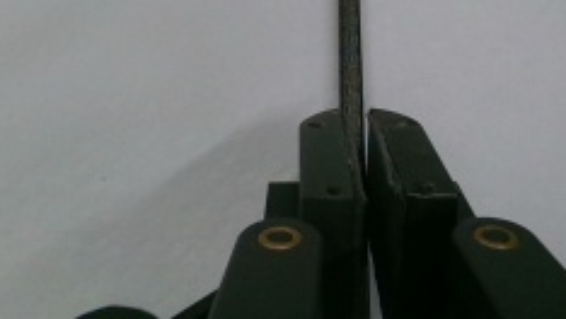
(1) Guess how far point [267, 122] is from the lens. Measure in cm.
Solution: about 11.4 centimetres
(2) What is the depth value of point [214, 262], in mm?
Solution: about 106 millimetres
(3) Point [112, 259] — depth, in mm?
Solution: about 105 millimetres
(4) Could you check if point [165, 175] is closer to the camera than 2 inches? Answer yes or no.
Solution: no
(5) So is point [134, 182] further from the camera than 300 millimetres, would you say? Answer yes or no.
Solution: no
